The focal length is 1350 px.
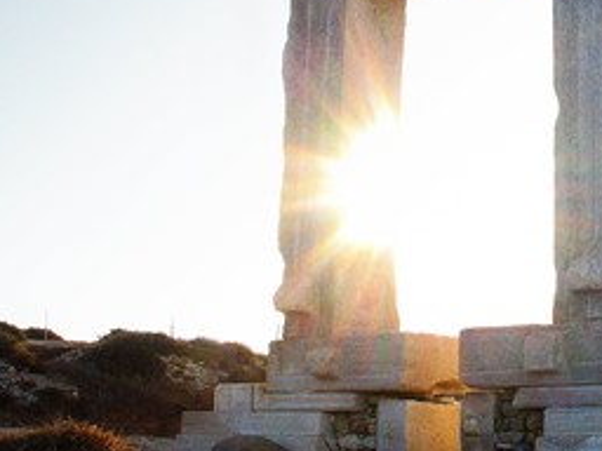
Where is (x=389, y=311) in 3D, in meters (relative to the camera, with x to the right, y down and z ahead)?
(0.87, 0.84, 13.26)

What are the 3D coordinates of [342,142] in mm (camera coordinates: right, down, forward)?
(409, -827, 13299)

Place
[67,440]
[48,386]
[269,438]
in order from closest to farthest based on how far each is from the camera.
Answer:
[67,440]
[269,438]
[48,386]

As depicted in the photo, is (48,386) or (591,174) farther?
(48,386)

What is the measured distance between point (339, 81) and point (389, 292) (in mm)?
2146

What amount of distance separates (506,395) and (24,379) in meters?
10.7

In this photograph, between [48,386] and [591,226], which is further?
[48,386]

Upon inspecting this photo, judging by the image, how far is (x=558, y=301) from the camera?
11.1m

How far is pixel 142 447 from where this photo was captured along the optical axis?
13433 mm

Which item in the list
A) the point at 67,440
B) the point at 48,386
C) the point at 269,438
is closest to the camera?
the point at 67,440

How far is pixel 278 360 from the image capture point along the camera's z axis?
13094 mm

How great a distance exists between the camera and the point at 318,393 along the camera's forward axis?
41.6ft

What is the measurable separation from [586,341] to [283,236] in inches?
146

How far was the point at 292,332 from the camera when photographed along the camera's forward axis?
43.2 feet

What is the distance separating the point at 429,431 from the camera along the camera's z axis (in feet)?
40.4

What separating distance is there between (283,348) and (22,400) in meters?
7.13

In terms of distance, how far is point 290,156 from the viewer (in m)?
13.5

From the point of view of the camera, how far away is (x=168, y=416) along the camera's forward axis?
1924 cm

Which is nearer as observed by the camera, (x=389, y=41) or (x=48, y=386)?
(x=389, y=41)

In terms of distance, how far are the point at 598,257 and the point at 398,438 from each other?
2528 mm

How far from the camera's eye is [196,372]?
21.7m

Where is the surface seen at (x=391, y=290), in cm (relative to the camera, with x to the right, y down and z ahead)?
(89, 63, 1327)

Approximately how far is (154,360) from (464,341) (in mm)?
10803
